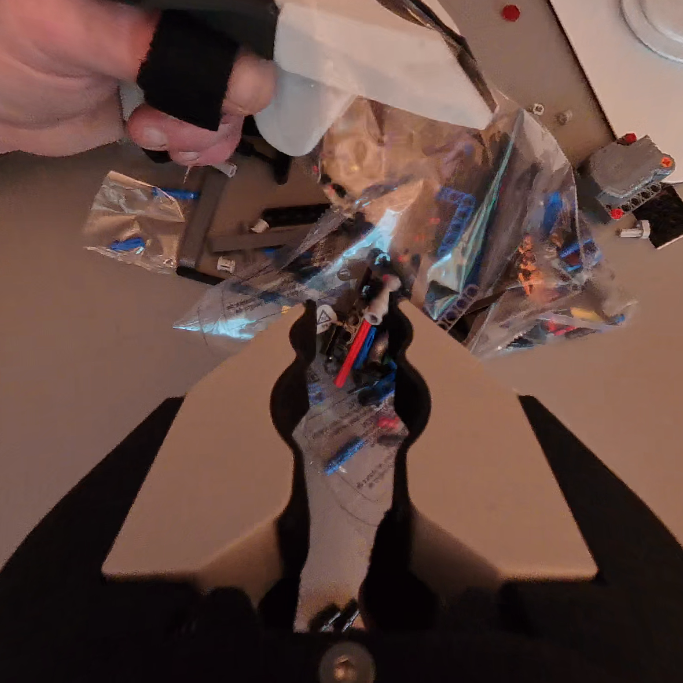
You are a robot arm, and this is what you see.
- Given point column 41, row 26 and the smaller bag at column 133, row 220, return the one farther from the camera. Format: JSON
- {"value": "smaller bag at column 133, row 220"}
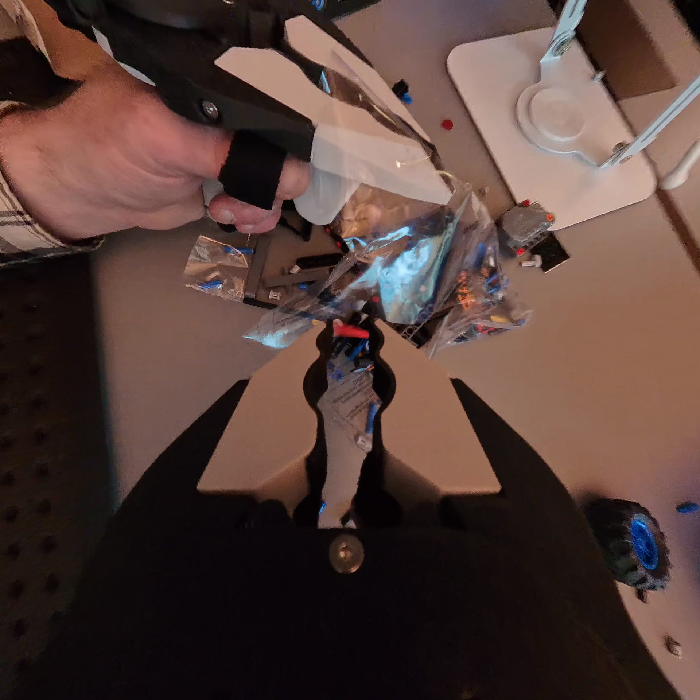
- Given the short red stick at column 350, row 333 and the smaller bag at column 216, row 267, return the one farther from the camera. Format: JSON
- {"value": "smaller bag"}
